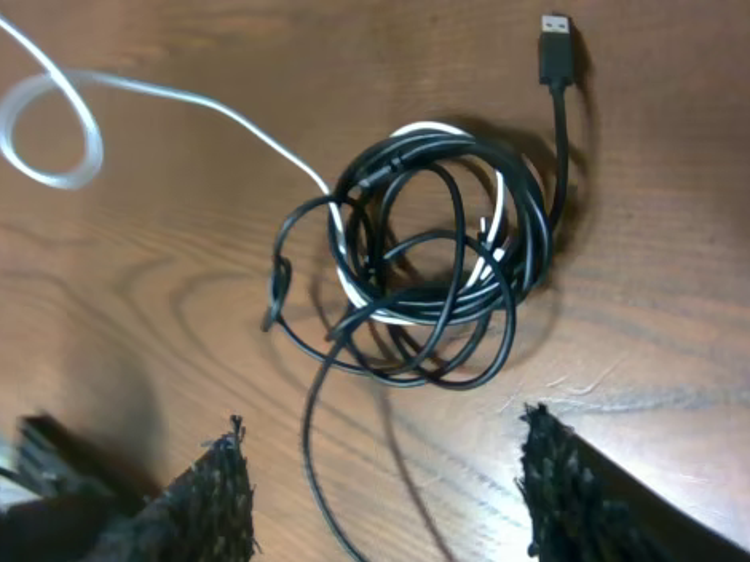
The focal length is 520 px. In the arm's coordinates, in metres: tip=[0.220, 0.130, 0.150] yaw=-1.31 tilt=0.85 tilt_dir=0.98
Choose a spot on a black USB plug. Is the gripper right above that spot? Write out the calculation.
Black USB plug: pixel (556, 34)
Going straight down, the gripper lands at: (592, 418)
Offset right in the picture ≈ 0.001 m
Offset up in the picture ≈ 0.173 m
Picture right, in the arm's axes = (cos(yaw), sin(yaw)) = (cos(-1.31), sin(-1.31)) = (0.258, -0.966)
Picture up, in the arm's axes = (-sin(yaw), cos(yaw)) = (0.966, 0.258)
Move = offset right × picture right + offset up × picture up = 0.001 × (0.258, -0.966) + 0.173 × (0.966, 0.258) = (0.167, 0.044) m
Goal = tip + move = (0.220, 0.130) + (0.167, 0.044) = (0.387, 0.174) m
Distance to move = √(0.167² + 0.044²) = 0.173 m
Lined up (within 0.02 m)? 0.173 ≥ 0.02, so no
